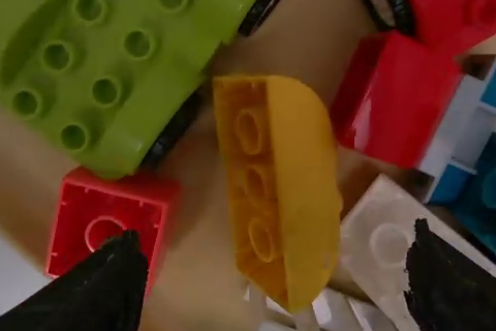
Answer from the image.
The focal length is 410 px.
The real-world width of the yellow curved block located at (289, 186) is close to 3 centimeters.
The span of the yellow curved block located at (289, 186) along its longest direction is 6 centimeters.
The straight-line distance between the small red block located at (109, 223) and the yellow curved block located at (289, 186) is 6 centimeters.
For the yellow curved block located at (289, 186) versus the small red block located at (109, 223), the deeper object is the small red block.
